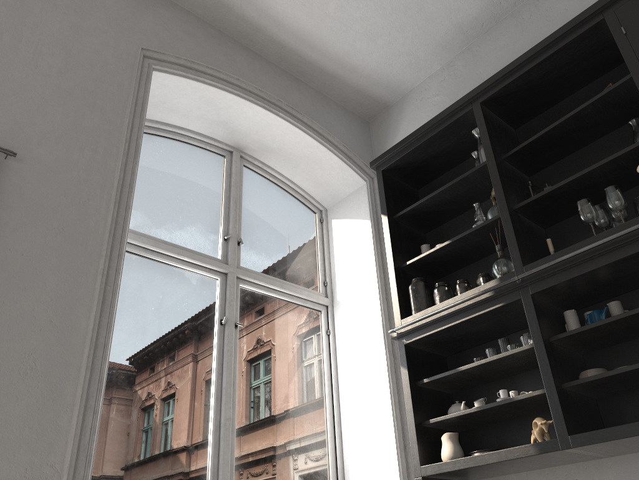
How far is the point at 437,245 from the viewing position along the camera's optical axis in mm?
3427

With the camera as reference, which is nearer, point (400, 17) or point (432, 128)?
point (432, 128)

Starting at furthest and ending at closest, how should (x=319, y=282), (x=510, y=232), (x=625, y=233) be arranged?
(x=319, y=282)
(x=510, y=232)
(x=625, y=233)

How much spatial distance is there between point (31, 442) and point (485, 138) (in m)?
2.65

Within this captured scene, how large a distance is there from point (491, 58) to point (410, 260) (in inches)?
63.9

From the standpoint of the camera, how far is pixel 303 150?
4.18 meters

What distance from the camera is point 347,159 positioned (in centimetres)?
423

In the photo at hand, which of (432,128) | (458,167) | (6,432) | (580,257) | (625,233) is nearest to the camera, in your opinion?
(6,432)

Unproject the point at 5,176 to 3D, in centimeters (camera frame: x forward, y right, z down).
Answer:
(240, -136, -30)

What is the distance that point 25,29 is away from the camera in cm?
279

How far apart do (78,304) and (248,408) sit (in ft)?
4.43

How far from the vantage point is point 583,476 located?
2595mm

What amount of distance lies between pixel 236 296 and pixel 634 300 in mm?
2268

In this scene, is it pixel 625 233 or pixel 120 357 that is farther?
pixel 120 357

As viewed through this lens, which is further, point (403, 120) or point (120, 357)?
point (403, 120)

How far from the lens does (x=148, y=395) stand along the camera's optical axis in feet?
9.71

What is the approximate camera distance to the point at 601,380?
2364 mm

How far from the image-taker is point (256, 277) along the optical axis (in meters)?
3.76

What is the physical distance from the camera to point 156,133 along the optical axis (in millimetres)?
3753

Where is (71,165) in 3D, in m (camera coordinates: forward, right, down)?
(2.64, -1.18, -0.38)

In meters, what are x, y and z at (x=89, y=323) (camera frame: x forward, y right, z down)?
(2.37, -0.98, 0.34)

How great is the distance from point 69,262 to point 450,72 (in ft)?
9.94

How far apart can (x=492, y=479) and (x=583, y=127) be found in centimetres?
193
